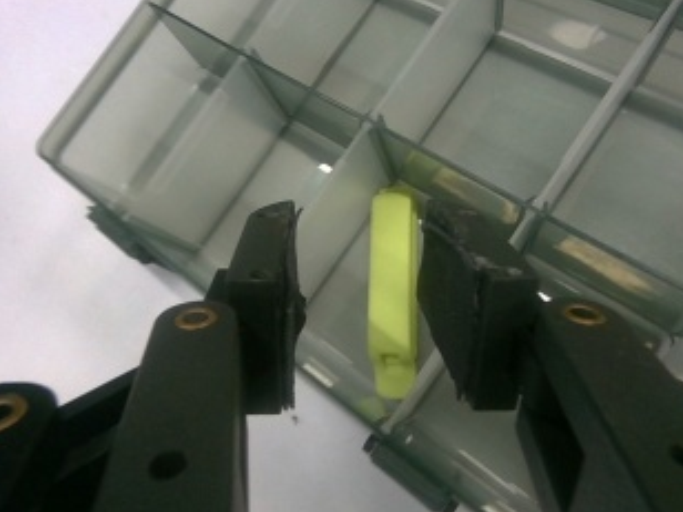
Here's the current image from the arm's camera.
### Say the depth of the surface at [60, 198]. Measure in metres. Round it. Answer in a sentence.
The camera is separated from the surface at [60, 198] by 0.21 m.

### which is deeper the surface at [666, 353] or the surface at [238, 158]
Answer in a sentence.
As for the surface at [666, 353] and the surface at [238, 158], the farther away is the surface at [238, 158].

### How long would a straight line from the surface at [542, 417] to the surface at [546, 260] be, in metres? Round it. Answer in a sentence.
The real-world distance between the surface at [542, 417] and the surface at [546, 260] is approximately 0.08 m.

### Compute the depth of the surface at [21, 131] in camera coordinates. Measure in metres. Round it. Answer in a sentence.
In this image, the depth of the surface at [21, 131] is roughly 0.22 m.

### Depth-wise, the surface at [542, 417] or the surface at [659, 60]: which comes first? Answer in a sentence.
Looking at the surface at [542, 417] and the surface at [659, 60], the camera sits closer to the surface at [542, 417].

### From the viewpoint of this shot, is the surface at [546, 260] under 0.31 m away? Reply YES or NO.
YES

